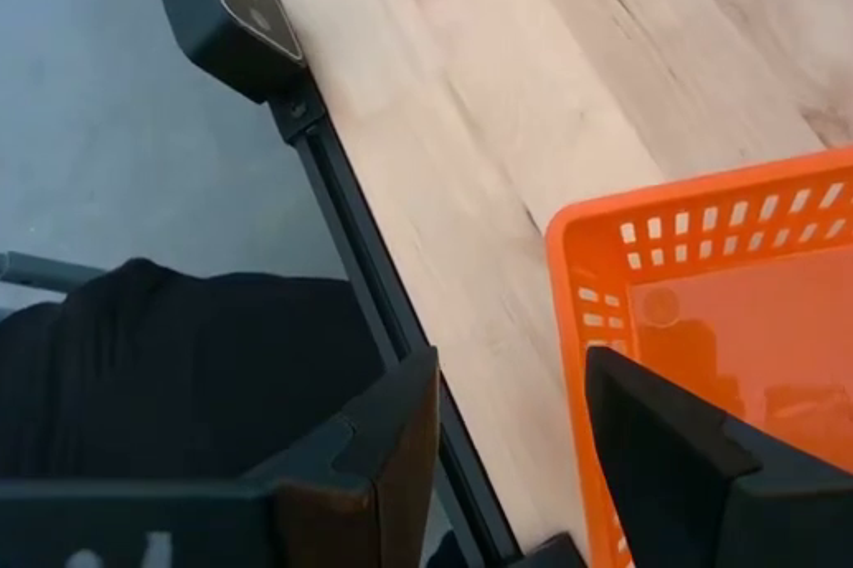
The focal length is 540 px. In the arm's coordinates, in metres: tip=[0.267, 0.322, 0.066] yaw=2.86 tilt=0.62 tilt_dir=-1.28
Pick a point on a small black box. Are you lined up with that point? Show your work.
Small black box: pixel (230, 23)
Where the gripper would land if lowered straight down: (552, 364)
Offset right in the picture: about -0.120 m
Offset up in the picture: about 0.123 m
Picture right, in the arm's axes = (cos(yaw), sin(yaw)) = (cos(2.86), sin(2.86)) = (-0.961, 0.278)
Picture up, in the arm's axes = (-sin(yaw), cos(yaw)) = (-0.278, -0.961)
Move = offset right * picture right + offset up * picture up = -0.120 * (-0.961, 0.278) + 0.123 * (-0.278, -0.961) = (0.081, -0.152) m
Goal = tip + move = (0.267, 0.322) + (0.081, -0.152) = (0.348, 0.170) m
Distance to move = sqrt(0.081^2 + (-0.152)^2) = 0.172 m
Lined up (within 0.02 m)? 0.172 >= 0.02, so no
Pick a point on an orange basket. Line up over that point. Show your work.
Orange basket: pixel (791, 279)
Where the gripper would land if lowered straight down: (552, 364)
Offset right in the picture: about 0.064 m
Offset up in the picture: about 0.025 m
Picture right, in the arm's axes = (cos(yaw), sin(yaw)) = (cos(2.86), sin(2.86)) = (-0.961, 0.278)
Picture up, in the arm's axes = (-sin(yaw), cos(yaw)) = (-0.278, -0.961)
Move = offset right * picture right + offset up * picture up = 0.064 * (-0.961, 0.278) + 0.025 * (-0.278, -0.961) = (-0.068, -0.006) m
Goal = tip + move = (0.267, 0.322) + (-0.068, -0.006) = (0.199, 0.316) m
Distance to move = sqrt((-0.068)^2 + (-0.006)^2) = 0.068 m
Lined up to begin with (within 0.02 m)? 0.068 >= 0.02, so no
